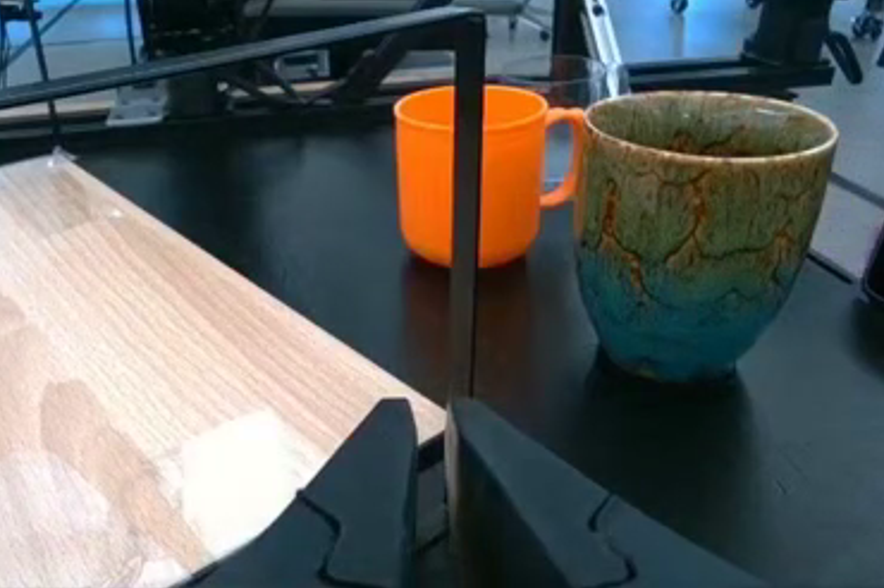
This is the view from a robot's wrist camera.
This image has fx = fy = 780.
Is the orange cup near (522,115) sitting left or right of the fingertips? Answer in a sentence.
With respect to the fingers, the orange cup near (522,115) is located on the right.

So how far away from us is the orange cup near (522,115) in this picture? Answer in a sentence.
The scene depth at the orange cup near (522,115) is 17.6 inches.

